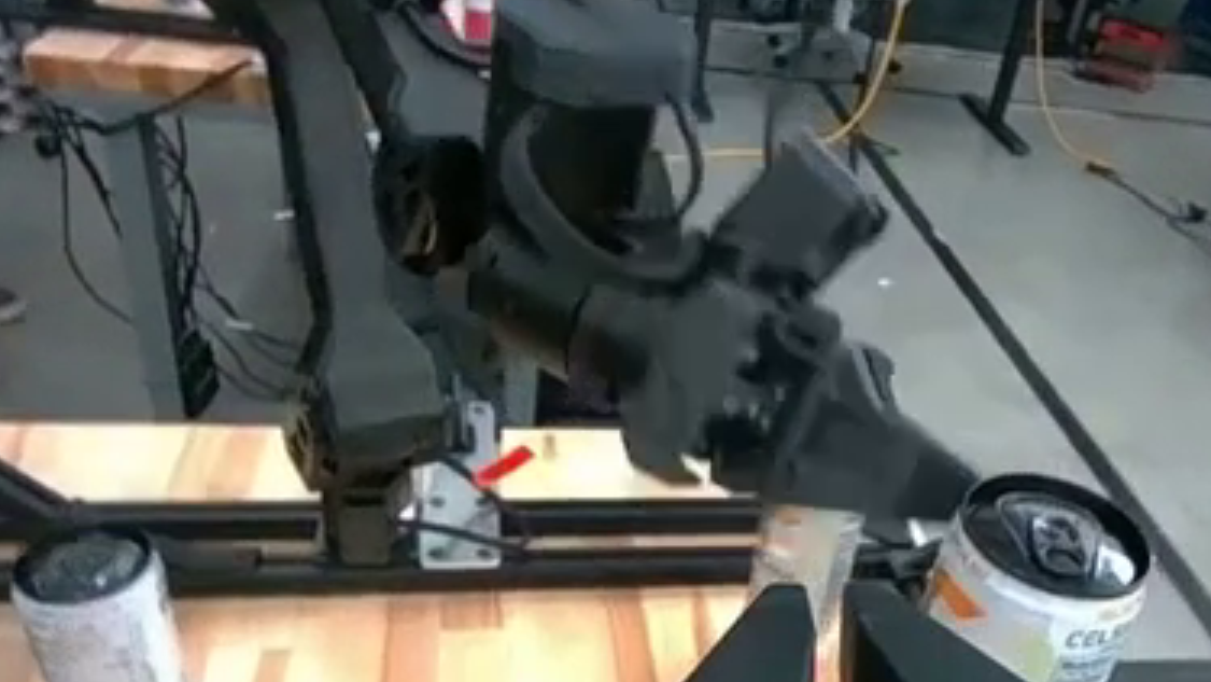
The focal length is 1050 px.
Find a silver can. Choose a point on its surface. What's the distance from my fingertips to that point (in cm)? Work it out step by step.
Where the fingertips would meet: pixel (845, 636), depth ≈ 10.9 cm
Silver can: pixel (1041, 573), depth ≈ 28.0 cm
Forward = object depth - fingertip depth = 28.0 - 10.9 = 17.1 cm
Right of the fingertips ≈ 6.9 cm
Down from the fingertips ≈ 1.3 cm
Straight-line distance = √(forward² + right² + down²) = √(17.1² + 6.9² + 1.3²) = 18.5 cm
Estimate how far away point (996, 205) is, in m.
3.938
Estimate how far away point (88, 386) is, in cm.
208.0
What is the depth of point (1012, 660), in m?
0.285
